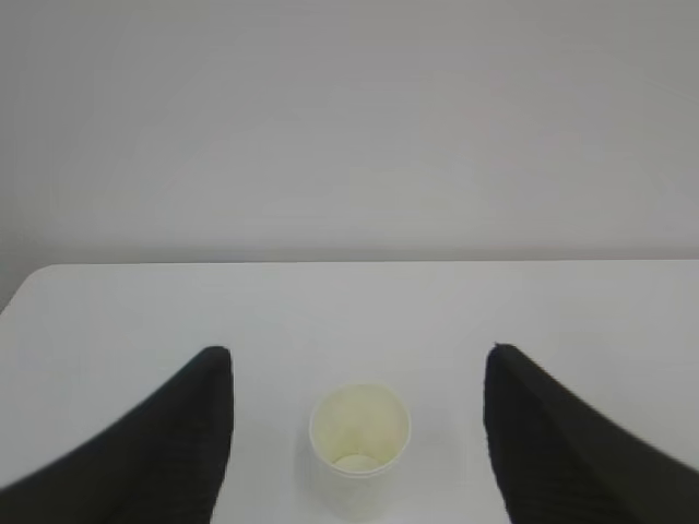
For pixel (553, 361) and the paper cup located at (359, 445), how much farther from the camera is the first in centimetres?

roughly 11.3 centimetres

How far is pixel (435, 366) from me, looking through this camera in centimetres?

roughly 51.9 centimetres

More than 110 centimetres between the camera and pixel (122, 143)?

no

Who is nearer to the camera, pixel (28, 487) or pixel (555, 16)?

pixel (28, 487)

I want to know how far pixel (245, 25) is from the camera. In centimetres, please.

roughly 49.3 centimetres

